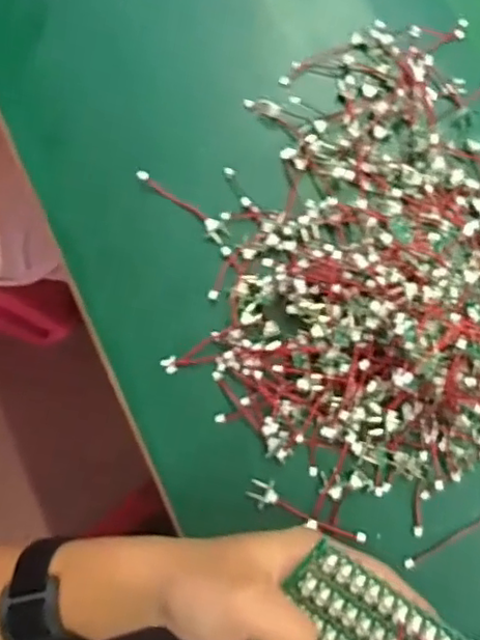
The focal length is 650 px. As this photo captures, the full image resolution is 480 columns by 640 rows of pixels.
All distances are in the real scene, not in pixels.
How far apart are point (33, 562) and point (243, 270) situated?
0.198 meters

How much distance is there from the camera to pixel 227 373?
37.8cm

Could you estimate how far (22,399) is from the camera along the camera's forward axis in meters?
1.127

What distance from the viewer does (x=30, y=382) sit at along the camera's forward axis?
1.117 metres

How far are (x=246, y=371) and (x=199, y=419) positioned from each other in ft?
0.131

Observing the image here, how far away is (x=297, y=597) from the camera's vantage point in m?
0.300

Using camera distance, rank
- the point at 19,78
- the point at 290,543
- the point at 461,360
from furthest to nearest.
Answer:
1. the point at 19,78
2. the point at 461,360
3. the point at 290,543

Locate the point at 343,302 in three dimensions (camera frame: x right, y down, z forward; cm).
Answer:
(5.7, -1.0, 35.1)

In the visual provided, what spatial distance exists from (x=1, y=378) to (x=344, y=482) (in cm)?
89.2

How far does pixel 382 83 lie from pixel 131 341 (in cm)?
22.3

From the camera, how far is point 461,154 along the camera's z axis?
391 millimetres

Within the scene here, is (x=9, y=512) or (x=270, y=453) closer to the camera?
(x=270, y=453)

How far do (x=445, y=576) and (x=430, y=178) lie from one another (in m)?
0.229

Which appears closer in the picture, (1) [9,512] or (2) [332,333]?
(2) [332,333]

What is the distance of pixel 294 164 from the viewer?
401 millimetres

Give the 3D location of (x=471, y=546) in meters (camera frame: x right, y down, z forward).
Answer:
(0.129, 0.126, 0.356)

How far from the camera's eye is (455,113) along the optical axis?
399 mm

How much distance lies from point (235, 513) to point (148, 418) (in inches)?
2.94

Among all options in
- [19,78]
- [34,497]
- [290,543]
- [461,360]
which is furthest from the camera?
[34,497]

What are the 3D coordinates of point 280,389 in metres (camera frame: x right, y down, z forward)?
(0.023, 0.040, 0.369)

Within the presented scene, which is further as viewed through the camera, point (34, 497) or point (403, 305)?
point (34, 497)

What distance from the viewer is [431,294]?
0.337 meters

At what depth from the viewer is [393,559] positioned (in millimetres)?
357
